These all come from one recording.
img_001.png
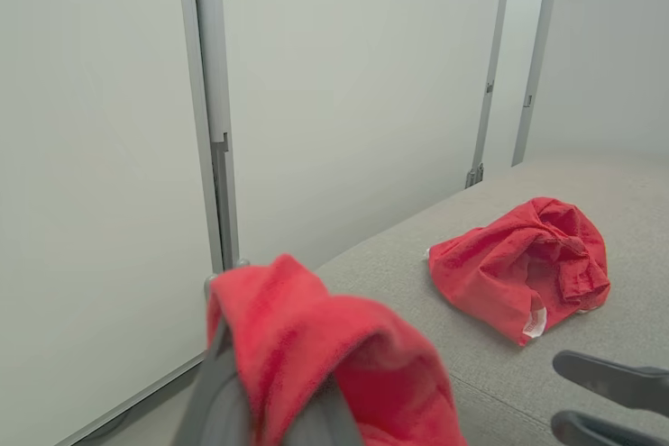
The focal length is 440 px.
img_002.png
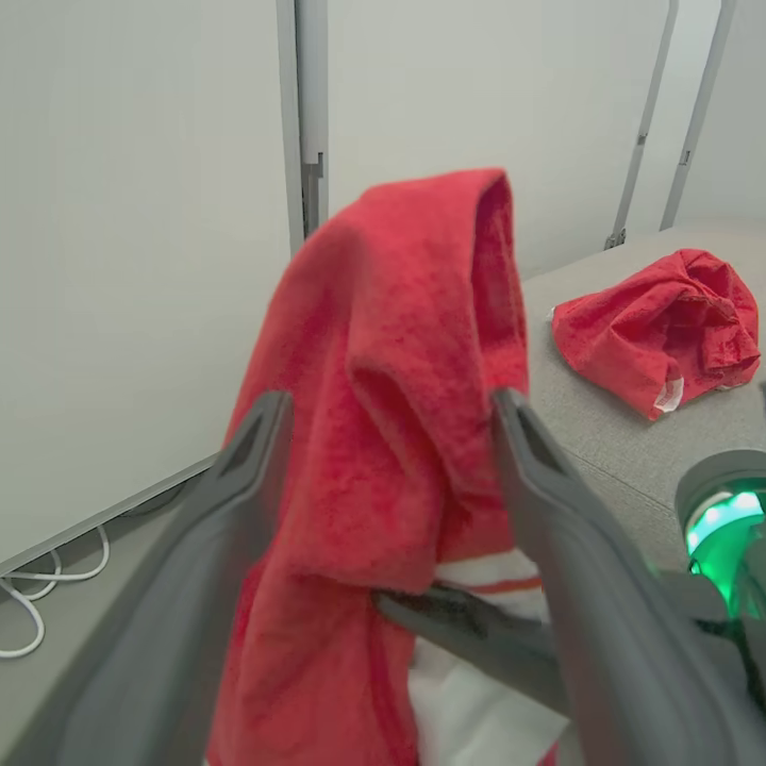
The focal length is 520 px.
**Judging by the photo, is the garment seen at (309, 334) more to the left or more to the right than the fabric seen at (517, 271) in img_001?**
left

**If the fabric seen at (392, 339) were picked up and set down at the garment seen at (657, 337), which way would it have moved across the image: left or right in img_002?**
right

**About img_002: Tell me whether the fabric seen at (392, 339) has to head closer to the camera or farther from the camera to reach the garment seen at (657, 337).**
farther

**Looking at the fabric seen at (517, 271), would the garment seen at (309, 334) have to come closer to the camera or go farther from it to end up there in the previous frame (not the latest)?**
farther

